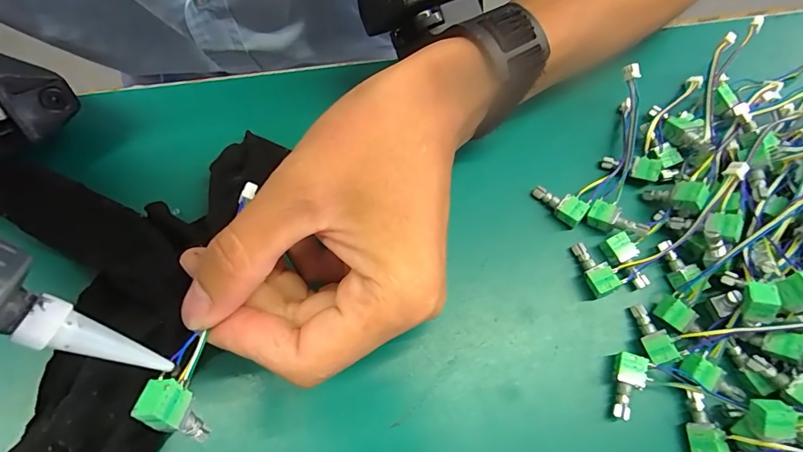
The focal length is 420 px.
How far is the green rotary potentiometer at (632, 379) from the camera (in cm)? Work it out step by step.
Opposite edges: (630, 352), (625, 421)
Real size ≈ 3.1 cm
Size in the image = sqrt((630 - 625)^2 + (421 - 352)^2) = 69 px
Distance from the camera = focal length * real size / size in the image = 420 * 3.1 / 69 = 18.9 cm
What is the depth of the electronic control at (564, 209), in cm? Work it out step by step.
Opposite edges: (536, 186), (581, 220)
Real size ≈ 3.0 cm
Size in the image = sqrt((581 - 536)^2 + (220 - 186)^2) = 56 px
Distance from the camera = focal length * real size / size in the image = 420 * 3.0 / 56 = 22.5 cm
